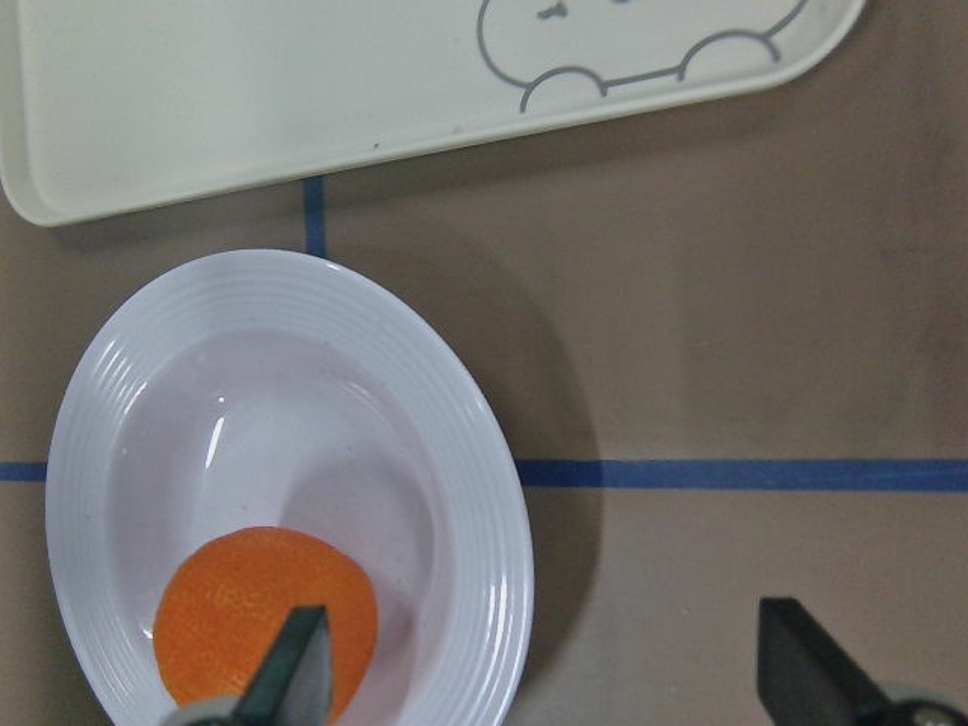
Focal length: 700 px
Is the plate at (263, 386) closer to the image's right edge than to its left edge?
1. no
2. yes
1
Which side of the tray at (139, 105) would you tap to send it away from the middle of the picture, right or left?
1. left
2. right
2
